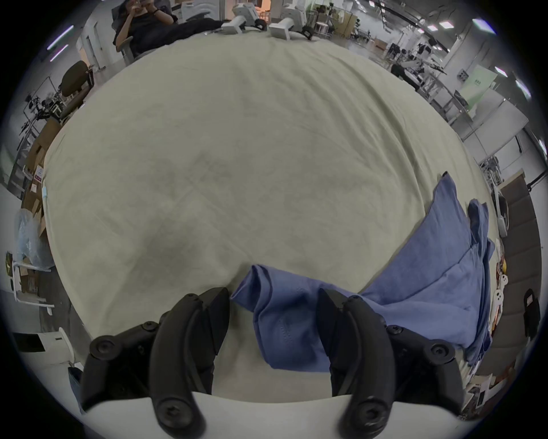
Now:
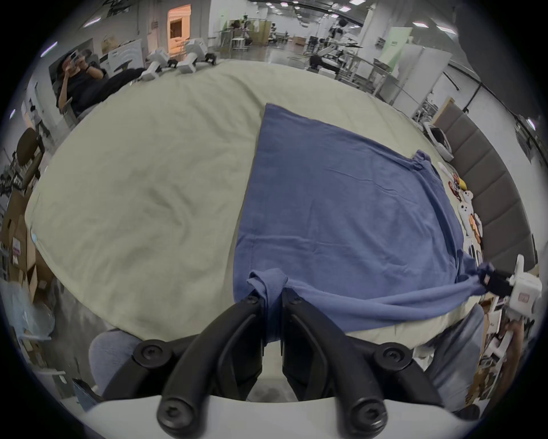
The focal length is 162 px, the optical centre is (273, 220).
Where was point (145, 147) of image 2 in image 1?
[230, 115]
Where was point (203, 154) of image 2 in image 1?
[339, 171]
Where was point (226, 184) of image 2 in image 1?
[371, 245]
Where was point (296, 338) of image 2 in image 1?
on the gripper
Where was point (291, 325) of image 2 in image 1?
on the gripper
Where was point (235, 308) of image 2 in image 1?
on the gripper
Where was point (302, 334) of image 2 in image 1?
on the gripper
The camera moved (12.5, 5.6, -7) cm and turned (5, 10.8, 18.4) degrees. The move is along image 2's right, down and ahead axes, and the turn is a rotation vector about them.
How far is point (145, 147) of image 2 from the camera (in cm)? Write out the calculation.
Same point in image 1: (230, 115)
Lens distortion: too large to triangulate
Depth ≈ 21.3 cm
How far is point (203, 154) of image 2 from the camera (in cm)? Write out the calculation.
Same point in image 1: (339, 171)
Lens distortion: too large to triangulate
Depth ≈ 22.1 cm
